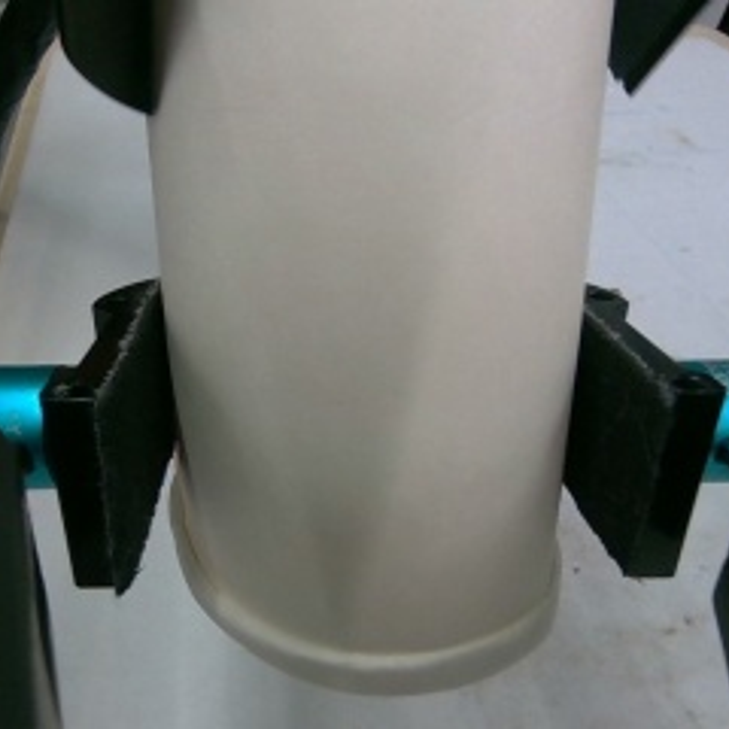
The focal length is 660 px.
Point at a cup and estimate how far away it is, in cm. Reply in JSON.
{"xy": [372, 305], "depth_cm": 7.4}
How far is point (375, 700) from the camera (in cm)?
16.1
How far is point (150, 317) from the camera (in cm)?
9.7
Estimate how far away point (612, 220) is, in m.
0.324
